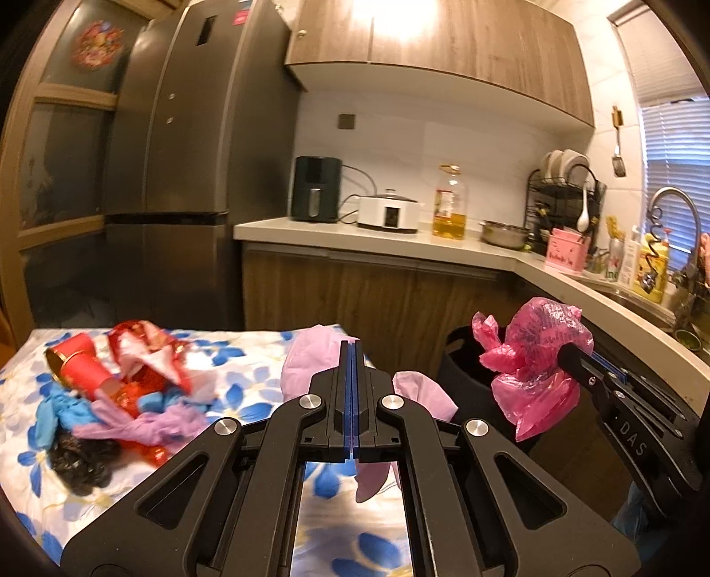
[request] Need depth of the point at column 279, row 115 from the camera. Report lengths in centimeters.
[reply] 103.4 centimeters.
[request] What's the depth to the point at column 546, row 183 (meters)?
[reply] 1.029 meters.
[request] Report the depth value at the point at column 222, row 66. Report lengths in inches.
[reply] 23.6 inches.
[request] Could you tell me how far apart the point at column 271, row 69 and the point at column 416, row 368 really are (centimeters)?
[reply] 134.2 centimeters.
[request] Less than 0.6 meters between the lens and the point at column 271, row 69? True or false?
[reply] False.
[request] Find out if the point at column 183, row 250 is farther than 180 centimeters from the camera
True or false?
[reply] False.
